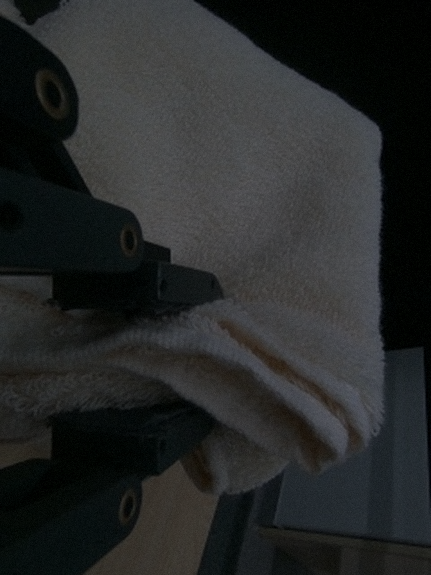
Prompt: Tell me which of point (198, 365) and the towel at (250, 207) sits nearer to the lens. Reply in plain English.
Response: That would be point (198, 365).

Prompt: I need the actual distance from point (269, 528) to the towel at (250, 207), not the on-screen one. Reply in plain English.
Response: 151.2 cm or so.

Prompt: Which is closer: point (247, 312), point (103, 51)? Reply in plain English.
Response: Point (247, 312), it seems.

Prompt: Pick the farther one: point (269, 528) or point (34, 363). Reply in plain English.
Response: Point (269, 528) sits farther back.

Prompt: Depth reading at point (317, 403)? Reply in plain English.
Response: That's 7.8 cm.

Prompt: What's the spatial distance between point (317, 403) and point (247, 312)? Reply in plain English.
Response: It comes to 2.6 cm.

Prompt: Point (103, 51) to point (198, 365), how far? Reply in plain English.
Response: Somewhere around 9.3 cm.

